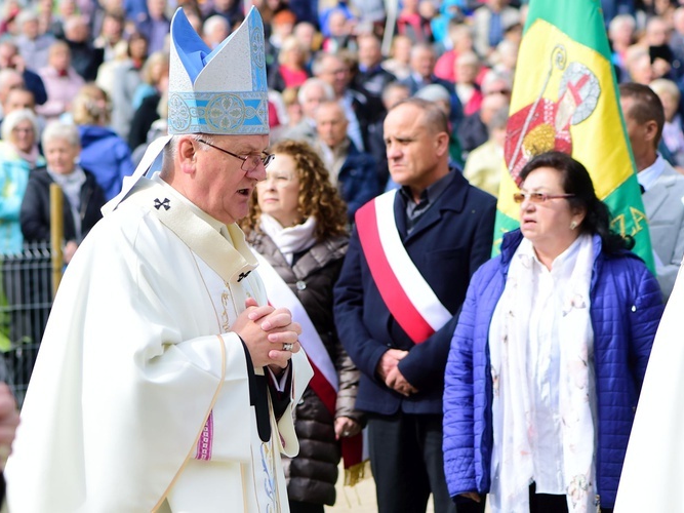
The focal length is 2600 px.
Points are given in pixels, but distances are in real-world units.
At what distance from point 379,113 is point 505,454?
15.1m

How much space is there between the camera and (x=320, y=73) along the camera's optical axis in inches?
1006

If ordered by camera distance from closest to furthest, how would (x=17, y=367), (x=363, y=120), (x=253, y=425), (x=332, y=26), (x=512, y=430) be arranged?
(x=253, y=425) → (x=512, y=430) → (x=17, y=367) → (x=363, y=120) → (x=332, y=26)

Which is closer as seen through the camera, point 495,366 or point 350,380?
point 495,366

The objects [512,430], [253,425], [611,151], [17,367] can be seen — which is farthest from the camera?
[17,367]

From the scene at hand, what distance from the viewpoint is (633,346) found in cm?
1023

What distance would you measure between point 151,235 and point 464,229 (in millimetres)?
4208

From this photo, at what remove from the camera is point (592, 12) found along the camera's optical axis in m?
12.8

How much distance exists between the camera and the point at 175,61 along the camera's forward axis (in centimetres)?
851

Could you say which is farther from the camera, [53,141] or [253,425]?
[53,141]

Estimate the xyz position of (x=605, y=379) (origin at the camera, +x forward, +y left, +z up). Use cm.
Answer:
(1008, -102, -47)

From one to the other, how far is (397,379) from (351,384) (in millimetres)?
787

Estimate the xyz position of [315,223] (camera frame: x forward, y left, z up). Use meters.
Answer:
(12.73, 0.13, 0.16)

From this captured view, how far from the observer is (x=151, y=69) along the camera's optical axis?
25.8m

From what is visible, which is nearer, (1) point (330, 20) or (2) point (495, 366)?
(2) point (495, 366)

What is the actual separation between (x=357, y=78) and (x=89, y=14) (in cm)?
803

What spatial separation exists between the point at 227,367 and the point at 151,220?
2.08 feet

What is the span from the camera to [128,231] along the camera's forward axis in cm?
804

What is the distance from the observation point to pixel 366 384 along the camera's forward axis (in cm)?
1206

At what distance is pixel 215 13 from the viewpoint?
30.3 metres

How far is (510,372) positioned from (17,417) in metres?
5.25

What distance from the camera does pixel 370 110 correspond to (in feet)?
82.5

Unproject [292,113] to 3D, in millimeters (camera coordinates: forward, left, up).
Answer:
(23595, 446, 1297)
